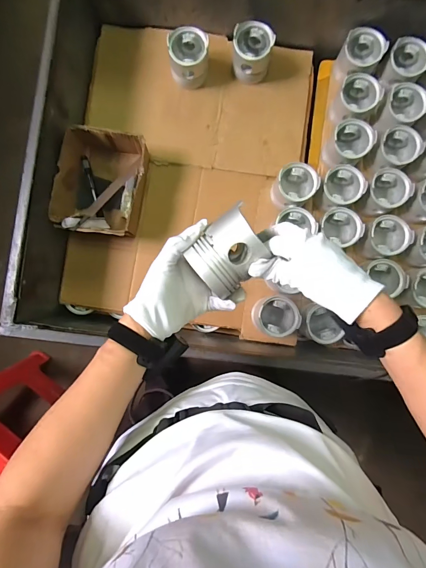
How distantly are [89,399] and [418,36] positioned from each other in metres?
0.904

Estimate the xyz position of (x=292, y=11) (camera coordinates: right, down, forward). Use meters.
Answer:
(0.170, -0.581, 0.711)

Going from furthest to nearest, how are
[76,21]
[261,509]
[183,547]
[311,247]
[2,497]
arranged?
1. [76,21]
2. [311,247]
3. [2,497]
4. [261,509]
5. [183,547]

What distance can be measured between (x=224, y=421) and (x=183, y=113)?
700 millimetres

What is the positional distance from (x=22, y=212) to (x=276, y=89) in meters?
0.618

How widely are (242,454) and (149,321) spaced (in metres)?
0.173

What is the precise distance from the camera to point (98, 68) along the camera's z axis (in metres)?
0.782

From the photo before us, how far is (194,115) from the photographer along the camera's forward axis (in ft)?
2.554

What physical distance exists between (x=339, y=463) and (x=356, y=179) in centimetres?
58.0

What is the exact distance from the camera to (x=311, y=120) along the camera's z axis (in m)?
0.783

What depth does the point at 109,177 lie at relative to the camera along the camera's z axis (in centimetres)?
75.8

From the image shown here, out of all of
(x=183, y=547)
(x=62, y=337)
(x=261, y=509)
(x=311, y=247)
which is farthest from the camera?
(x=62, y=337)

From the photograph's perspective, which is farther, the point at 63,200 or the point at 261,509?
the point at 63,200

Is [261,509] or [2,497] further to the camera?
[2,497]

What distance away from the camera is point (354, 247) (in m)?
0.760

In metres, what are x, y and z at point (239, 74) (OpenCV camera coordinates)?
(0.060, -0.473, 0.751)

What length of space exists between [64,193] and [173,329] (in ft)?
1.560

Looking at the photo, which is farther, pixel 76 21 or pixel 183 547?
pixel 76 21

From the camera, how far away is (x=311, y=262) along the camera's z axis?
14.91 inches

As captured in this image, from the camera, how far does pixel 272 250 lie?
1.306 feet

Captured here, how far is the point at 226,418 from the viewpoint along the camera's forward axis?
34.1cm

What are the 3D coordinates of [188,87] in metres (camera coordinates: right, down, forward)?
(-0.057, -0.457, 0.775)

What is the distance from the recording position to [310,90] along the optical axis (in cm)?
78.1
